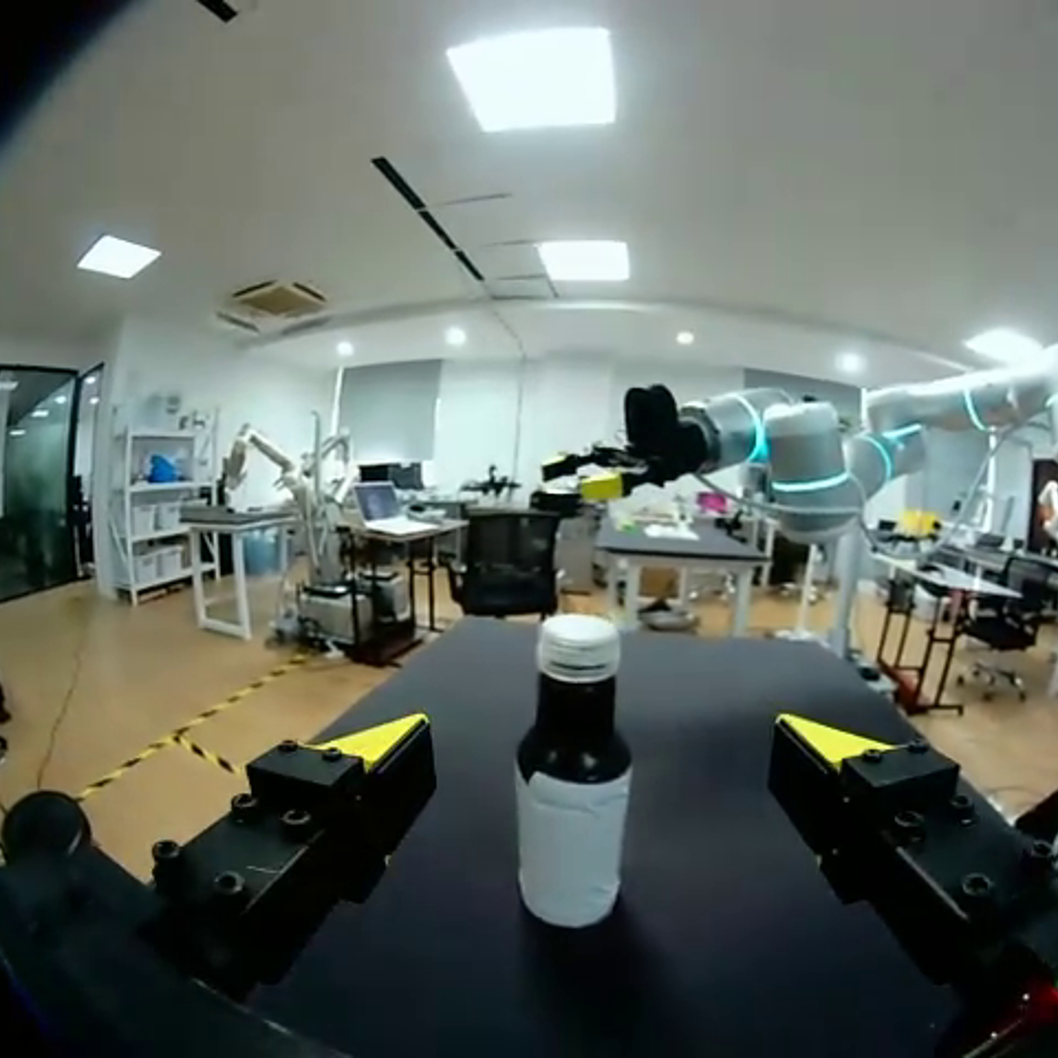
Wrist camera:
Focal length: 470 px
Query: For a two-finger grasp, how wide is the cap?
a) 7.1 cm
b) 1.0 cm
c) 3.7 cm
d) 2.0 cm
Result: c) 3.7 cm
Query: Work out how far the cap is from the camera's viewpoint.
a) 14.2 cm
b) 31.3 cm
c) 21.1 cm
d) 9.6 cm
Result: c) 21.1 cm
Query: Depth reading at the bottle?
a) 37.2 cm
b) 11.5 cm
c) 20.7 cm
Result: c) 20.7 cm
